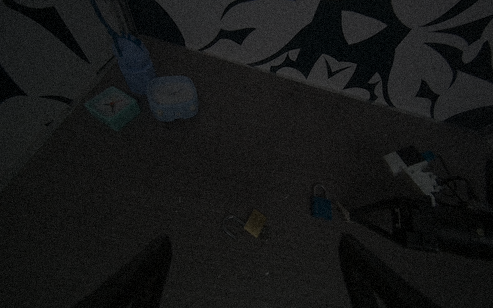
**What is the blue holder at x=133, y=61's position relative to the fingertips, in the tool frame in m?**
0.215 metres to the left, 0.078 metres up and 0.291 metres forward

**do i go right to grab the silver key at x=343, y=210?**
yes

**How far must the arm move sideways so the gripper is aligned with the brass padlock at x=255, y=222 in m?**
0.006 metres to the right

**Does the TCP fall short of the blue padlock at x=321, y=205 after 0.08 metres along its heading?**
yes

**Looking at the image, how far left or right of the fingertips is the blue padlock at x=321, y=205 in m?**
0.131 metres to the right

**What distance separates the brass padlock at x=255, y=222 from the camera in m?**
~0.288 metres

